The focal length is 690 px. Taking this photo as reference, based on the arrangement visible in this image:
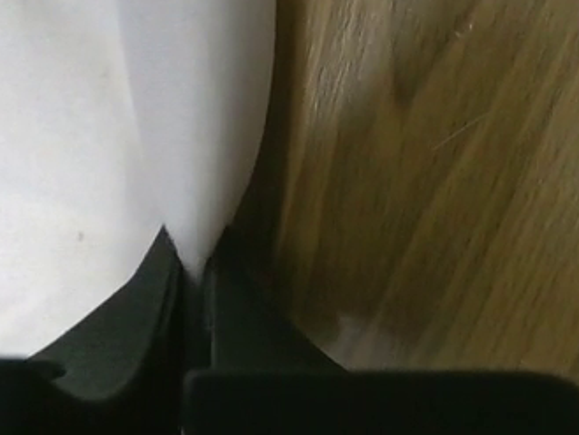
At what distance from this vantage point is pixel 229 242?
13.1 cm

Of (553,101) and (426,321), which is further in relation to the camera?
(426,321)

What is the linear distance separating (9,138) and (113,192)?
0.029 m

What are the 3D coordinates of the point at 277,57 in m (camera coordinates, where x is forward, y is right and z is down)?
(0.136, -0.002, -0.032)

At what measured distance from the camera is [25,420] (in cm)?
3.7

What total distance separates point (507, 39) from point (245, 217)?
2.52 inches

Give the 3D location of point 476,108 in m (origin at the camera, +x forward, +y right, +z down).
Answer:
(0.125, 0.033, -0.020)

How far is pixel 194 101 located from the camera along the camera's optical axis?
0.423 feet

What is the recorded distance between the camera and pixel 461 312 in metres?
0.140

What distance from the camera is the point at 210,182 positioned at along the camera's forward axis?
13.2 centimetres

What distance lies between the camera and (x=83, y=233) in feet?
0.522

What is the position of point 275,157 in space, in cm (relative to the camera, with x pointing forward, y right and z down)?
(14.3, -0.3, -1.3)

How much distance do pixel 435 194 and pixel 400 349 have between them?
0.035 meters

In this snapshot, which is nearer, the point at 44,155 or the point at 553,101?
the point at 553,101

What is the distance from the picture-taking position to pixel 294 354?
0.275 ft

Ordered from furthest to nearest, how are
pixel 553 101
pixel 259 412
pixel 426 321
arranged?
pixel 426 321
pixel 553 101
pixel 259 412

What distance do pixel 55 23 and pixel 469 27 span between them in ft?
0.277

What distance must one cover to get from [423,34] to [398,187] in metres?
0.030

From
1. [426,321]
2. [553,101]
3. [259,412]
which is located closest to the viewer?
[259,412]

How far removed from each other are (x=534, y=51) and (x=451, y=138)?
2.1 centimetres

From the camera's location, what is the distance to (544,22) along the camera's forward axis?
0.117 m

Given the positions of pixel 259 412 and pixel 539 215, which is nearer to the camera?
pixel 259 412

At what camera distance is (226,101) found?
0.424 ft
